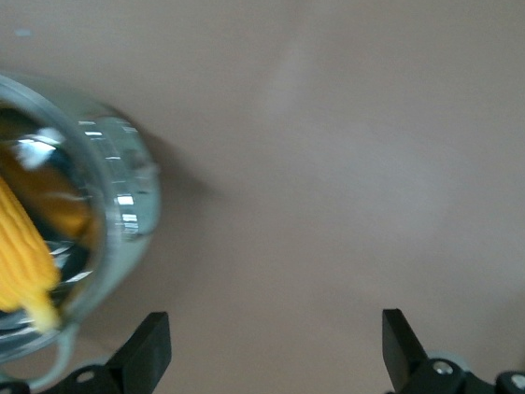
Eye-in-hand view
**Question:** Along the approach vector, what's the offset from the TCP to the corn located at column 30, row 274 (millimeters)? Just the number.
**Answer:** 117

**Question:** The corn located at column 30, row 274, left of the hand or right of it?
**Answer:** left

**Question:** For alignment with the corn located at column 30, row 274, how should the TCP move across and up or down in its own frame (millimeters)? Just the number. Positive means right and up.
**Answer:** [-201, -24]

